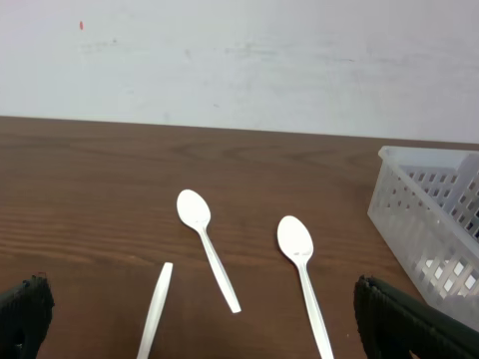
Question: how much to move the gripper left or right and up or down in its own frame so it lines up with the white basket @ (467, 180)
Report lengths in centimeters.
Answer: 31.6 cm right, 9.5 cm down.

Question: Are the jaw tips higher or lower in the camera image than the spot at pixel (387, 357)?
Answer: Higher.

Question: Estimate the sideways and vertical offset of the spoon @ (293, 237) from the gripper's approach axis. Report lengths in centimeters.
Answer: 10.3 cm right, 14.1 cm down.

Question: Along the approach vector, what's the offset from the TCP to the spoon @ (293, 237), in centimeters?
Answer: 22.0 cm.

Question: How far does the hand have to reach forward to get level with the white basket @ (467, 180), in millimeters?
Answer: 270 mm.

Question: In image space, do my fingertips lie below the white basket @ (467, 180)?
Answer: Yes.

